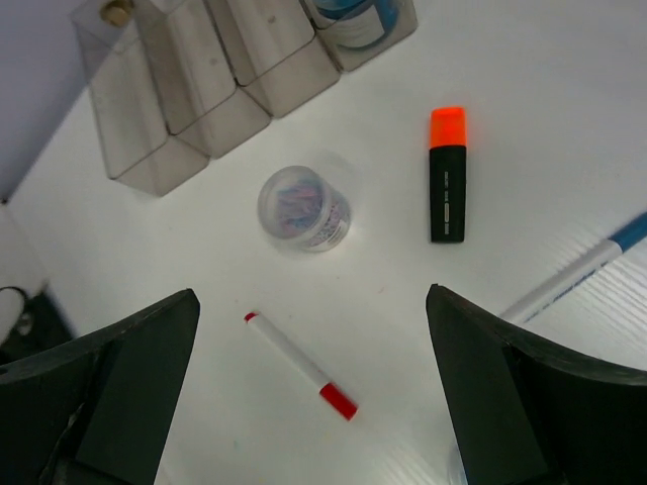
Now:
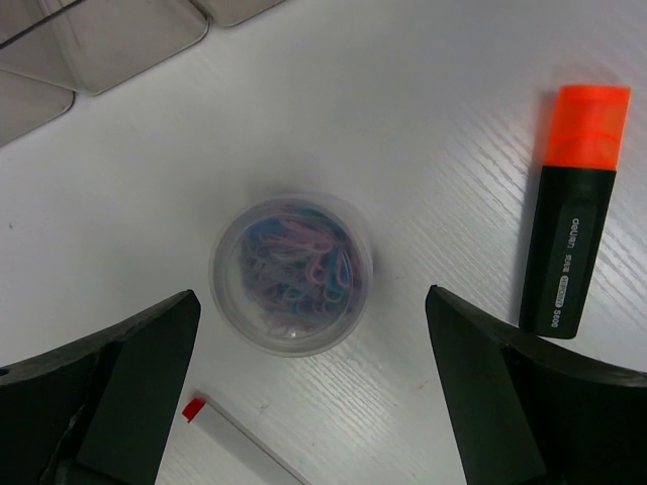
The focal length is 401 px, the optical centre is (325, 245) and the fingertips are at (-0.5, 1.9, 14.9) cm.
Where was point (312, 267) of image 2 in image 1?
[306, 205]
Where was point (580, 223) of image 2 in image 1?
[450, 174]
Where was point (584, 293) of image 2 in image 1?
[463, 213]
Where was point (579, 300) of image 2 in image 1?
[461, 218]
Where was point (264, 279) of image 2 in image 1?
[285, 215]
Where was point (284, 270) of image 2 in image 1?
[294, 209]
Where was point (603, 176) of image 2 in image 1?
[459, 149]
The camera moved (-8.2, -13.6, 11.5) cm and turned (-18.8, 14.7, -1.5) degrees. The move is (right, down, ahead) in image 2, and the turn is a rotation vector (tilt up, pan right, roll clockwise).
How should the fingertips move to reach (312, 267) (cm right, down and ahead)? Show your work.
Same point in image 1: (306, 205)
Lens distortion: small
Without the rotation = (306, 205) rotated by (18.8, -14.7, 1.5) degrees = (194, 54)
Disparity in y = 54 - 267 = -213 px
Pixels from centre = 54 - 245 = -191 px
Depth = (focal length * move down - pixels from centre * move ahead) / disparity = (401 * (-13.6) - (-191) * 11.5) / (-213) = (-5453.6 - (-2196.5)) / (-213) = -3257.1 / (-213) = 15.3 cm
Right of the camera = (x - centre x) * depth / focal length = (312 - 325) * 15.3 / 401 = -0.5 cm
Down from the camera = (y - centre y) * depth / focal length = (267 - 245) * 15.3 / 401 = 0.8 cm
Offset = (right, down, depth) - fingertips = (-0.5, 0.8, 15.3) - (-0.5, 1.9, 14.9) = (0.0, -1.1, 0.4) cm
If I closed now, would that point be between the fingertips? maybe
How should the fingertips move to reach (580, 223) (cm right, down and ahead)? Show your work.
Same point in image 1: (450, 174)
Lens distortion: small
Without the rotation = (450, 174) rotated by (18.8, -14.7, 1.5) degrees = (354, 33)
Disparity in x = 354 - 580 = -226 px
Pixels from centre = 354 - 325 = 29 px
Depth = (focal length * move right - pixels from centre * move ahead) / disparity = (401 * (-8.2) - 29 * 11.5) / (-226) = (-3288.2 - 333.5) / (-226) = -3621.7 / (-226) = 16.0 cm
Right of the camera = (x - centre x) * depth / focal length = (580 - 325) * 16.0 / 401 = 10.2 cm
Down from the camera = (y - centre y) * depth / focal length = (223 - 245) * 16.0 / 401 = -0.9 cm
Offset = (right, down, depth) - fingertips = (10.2, -0.9, 16.0) - (-0.5, 1.9, 14.9) = (10.7, -2.8, 1.1) cm
If I closed now, would that point be between the fingertips? no
